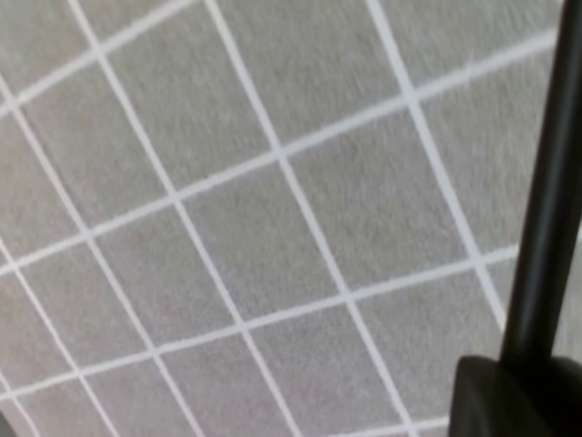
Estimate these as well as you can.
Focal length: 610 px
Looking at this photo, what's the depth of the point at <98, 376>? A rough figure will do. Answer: 232 millimeters
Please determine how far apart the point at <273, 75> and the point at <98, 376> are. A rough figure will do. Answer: 137 millimeters
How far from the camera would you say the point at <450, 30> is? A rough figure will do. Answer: 152 millimeters
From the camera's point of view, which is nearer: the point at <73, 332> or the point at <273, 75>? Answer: the point at <273, 75>
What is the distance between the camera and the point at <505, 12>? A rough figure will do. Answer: 147 millimeters
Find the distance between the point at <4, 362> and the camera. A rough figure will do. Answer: 246 millimeters
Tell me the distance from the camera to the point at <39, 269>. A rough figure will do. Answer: 222 millimeters
